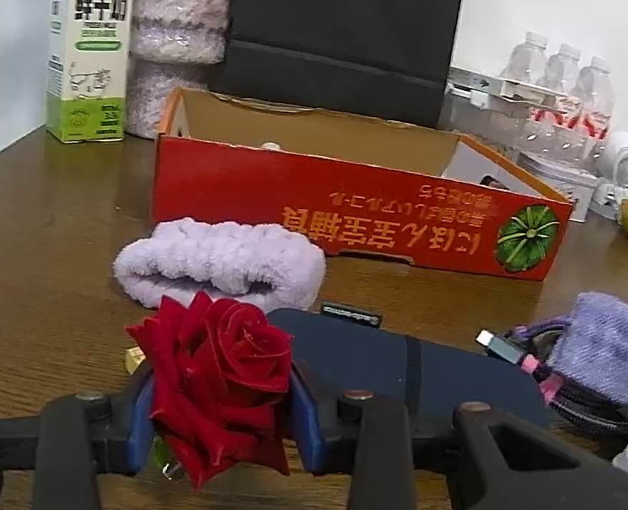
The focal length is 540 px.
- closer to viewer the milk carton at [89, 44] vs the point at [3, 375]: the point at [3, 375]
- the black paper bag at [344, 8] distance from lens: 0.548 meters
- sensor-to-point at [322, 164] distance: 0.344 meters
